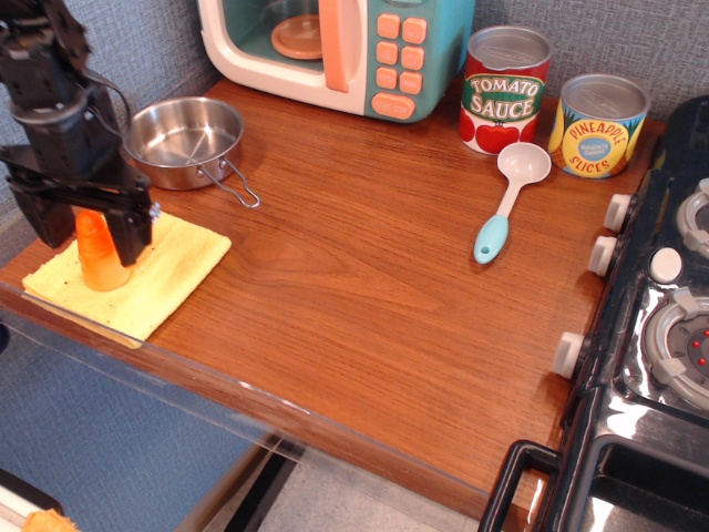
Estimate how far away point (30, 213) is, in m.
0.422
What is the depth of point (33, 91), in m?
0.352
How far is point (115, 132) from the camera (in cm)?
41.2
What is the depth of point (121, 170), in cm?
39.7
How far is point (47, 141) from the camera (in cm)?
37.5
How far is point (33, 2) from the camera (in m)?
0.315
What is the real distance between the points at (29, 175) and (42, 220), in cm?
3.0
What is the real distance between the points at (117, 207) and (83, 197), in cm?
3.1
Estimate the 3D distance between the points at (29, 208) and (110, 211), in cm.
6.2
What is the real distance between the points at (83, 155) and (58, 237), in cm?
8.3
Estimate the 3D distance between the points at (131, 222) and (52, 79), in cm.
9.1
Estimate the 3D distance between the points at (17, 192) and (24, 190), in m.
0.005
